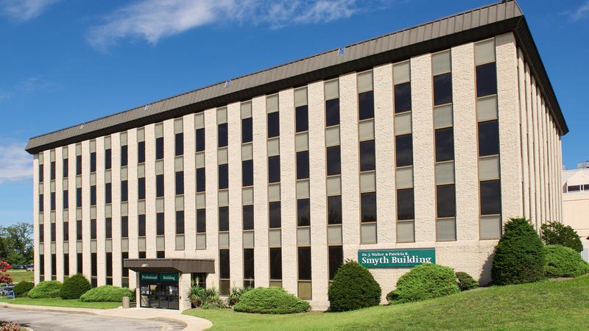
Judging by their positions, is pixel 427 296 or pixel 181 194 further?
pixel 181 194

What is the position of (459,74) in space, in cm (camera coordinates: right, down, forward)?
(866, -476, 3122)

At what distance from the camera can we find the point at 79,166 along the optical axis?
53281 millimetres

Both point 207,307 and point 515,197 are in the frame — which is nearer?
point 515,197

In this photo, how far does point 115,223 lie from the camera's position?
48.8 m

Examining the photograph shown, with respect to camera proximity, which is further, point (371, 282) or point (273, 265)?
point (273, 265)

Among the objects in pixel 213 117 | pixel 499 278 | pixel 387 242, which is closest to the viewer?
pixel 499 278

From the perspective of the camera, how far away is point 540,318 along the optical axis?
20.0m

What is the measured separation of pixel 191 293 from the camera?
38844 millimetres

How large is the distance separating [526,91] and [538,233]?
7911 millimetres

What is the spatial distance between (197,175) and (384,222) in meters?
15.8

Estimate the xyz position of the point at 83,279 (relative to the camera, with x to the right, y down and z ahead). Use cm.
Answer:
(-1765, 958, 4988)

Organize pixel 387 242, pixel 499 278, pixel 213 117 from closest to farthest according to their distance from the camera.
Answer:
pixel 499 278, pixel 387 242, pixel 213 117

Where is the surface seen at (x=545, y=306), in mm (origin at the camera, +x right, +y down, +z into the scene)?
(9042, 5085, 21500)

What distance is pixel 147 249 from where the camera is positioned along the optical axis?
45.9 metres

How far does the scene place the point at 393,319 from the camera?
76.7ft

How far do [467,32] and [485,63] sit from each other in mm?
1846

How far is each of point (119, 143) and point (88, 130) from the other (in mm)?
4555

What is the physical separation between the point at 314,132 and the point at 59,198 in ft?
97.8

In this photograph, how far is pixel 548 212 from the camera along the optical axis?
39.4 m

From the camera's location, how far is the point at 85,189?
171ft

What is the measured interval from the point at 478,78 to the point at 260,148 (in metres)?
15.0

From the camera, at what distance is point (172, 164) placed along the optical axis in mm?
44562
